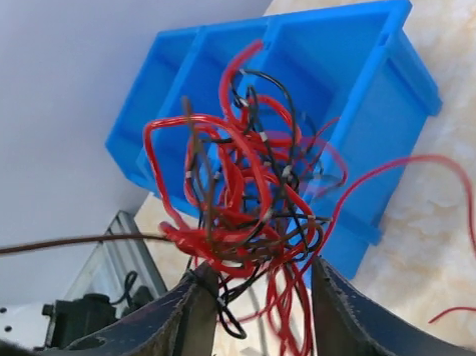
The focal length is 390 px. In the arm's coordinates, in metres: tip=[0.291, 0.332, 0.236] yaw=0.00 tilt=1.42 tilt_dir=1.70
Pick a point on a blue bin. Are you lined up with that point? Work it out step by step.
Blue bin: at (348, 63)
Spot straight below the gripper: (455, 346)
Offset right in the picture ~ -0.029 m
Offset up in the picture ~ 0.276 m
Picture right, in the arm's axes = (cos(yaw), sin(yaw)) = (cos(0.00), sin(0.00)) = (1.000, 0.000)
Picture up, in the arm's axes = (-sin(yaw), cos(yaw)) = (0.000, 1.000)
Move = offset right * picture right + offset up * picture up = -0.029 * (1.000, 0.000) + 0.276 * (0.000, 1.000) = (-0.029, 0.276) m
Target = tip + move = (0.291, 0.332) + (-0.029, 0.276) = (0.262, 0.608) m
Length of the move = sqrt((-0.029)**2 + 0.276**2) = 0.278 m
Lined up (within 0.02 m)? 0.278 >= 0.02, so no
